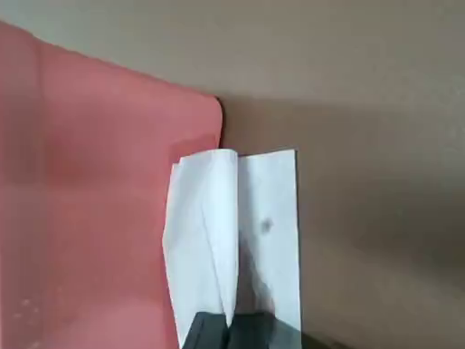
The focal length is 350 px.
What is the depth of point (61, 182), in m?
0.130
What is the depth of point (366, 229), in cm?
13.2
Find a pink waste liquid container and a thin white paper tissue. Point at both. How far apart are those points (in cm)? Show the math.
Pink waste liquid container: at (71, 138), depth ~ 12.9 cm
Thin white paper tissue: at (232, 210), depth ~ 16.0 cm
Difference in the image plane ~ 6.3 cm
Depth difference = 16.0 - 12.9 = 3.1 cm
Straight-line distance = sqrt(difference in the image plane**2 + depth difference**2) = sqrt(6.3**2 + 3.1**2) = 7.0 cm
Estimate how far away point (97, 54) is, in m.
0.293
